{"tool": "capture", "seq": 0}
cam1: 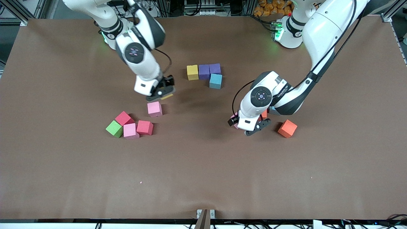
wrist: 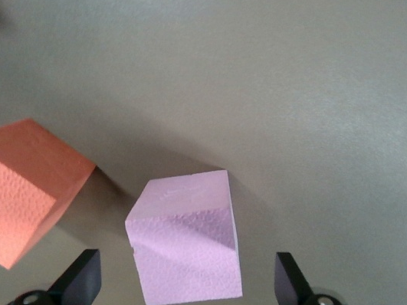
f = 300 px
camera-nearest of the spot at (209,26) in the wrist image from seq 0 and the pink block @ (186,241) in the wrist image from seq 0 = the pink block @ (186,241) in the wrist image from seq 0
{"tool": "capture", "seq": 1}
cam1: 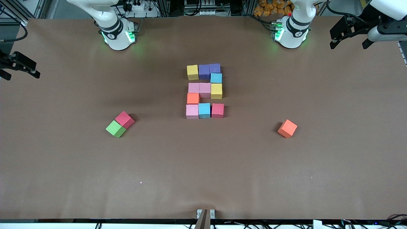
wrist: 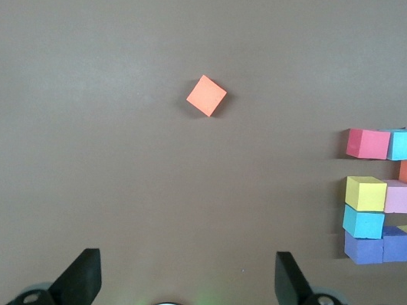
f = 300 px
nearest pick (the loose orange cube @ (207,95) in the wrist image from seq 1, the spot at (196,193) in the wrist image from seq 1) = the loose orange cube @ (207,95) in the wrist image from seq 1
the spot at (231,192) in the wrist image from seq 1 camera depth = 28 inches
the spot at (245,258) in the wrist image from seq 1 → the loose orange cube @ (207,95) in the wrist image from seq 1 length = 16 inches
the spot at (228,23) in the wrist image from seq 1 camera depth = 25 inches
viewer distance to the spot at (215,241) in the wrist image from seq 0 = 7 inches
